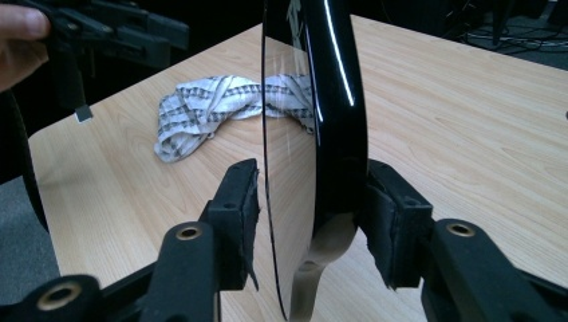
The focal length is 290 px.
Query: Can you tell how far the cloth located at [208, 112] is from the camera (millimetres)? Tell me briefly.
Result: Somewhere near 363 millimeters.
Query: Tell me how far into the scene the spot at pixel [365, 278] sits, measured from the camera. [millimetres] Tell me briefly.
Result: Maybe 236 millimeters.
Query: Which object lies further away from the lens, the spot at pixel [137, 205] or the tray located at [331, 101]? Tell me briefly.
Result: Probably the spot at pixel [137, 205].
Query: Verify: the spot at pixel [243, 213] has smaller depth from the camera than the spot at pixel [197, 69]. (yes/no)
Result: Yes.
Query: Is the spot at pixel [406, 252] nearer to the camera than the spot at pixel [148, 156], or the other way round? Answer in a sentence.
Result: The spot at pixel [406, 252] is closer.
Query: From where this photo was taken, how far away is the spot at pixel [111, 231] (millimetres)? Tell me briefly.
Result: About 305 millimeters from the camera.
